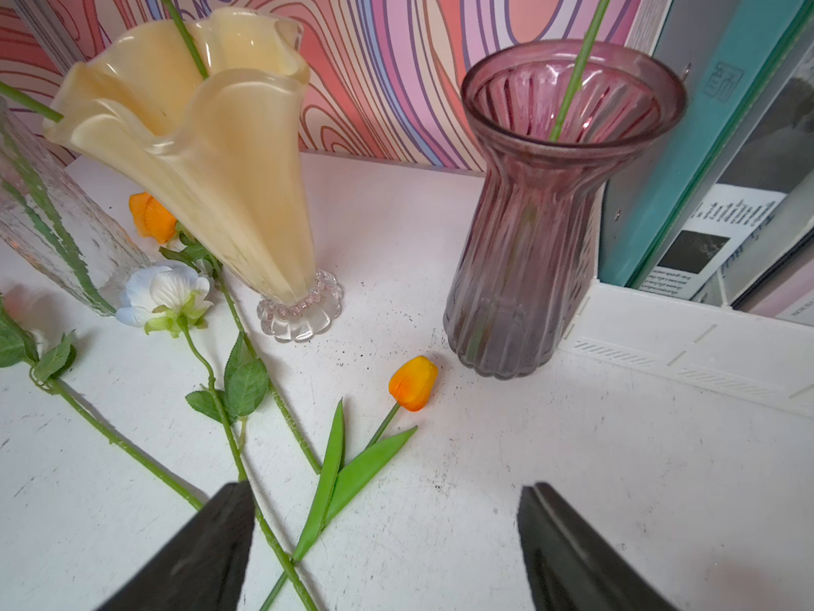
To center the yellow vase on the gripper's axis, what sideways and vertical motion is required?
Answer:
9.8 centimeters to the left, 8.2 centimeters up
Okay so which is closer to the fingers, the long stem @ x=107, y=432 or the small orange tulip bud @ x=411, y=385?
Answer:
the small orange tulip bud
What's the approach distance from the fingertips to the yellow vase?
Answer:
12.5 centimeters
